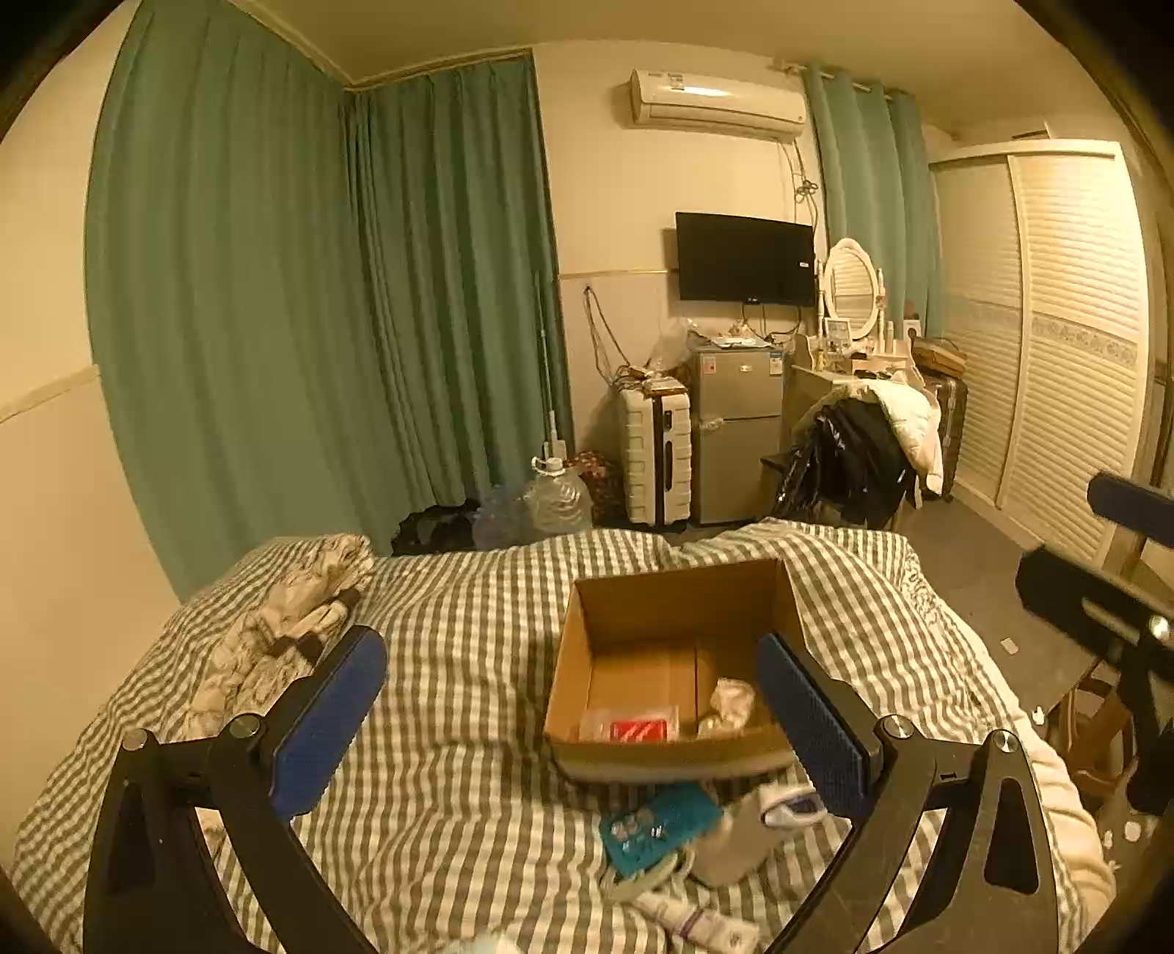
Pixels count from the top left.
**What's the white suitcase's width?**
That'd be about 29.0 centimeters.

**Between the small fridge @ (735, 382) and the cardboard box @ (646, 641), what's the distance?**
It's about 158.4 centimeters.

**How do the small fridge @ (735, 382) and the red label @ (625, 730) compare, which is closer to the camera?**
That would be the red label.

**How long is the white suitcase physically?**
Probably 63.1 centimeters.

